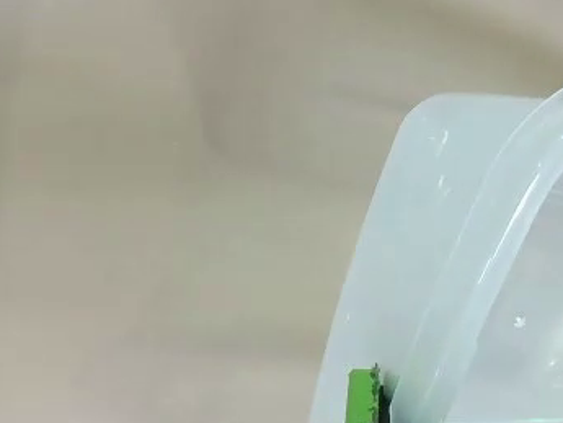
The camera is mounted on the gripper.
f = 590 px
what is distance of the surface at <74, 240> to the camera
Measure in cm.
29.5 centimeters
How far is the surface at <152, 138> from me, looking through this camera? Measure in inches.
11.1 inches
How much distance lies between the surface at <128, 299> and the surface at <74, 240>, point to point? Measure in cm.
4.7 centimeters
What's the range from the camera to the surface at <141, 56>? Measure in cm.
26.3 centimeters
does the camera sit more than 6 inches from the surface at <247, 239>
Yep
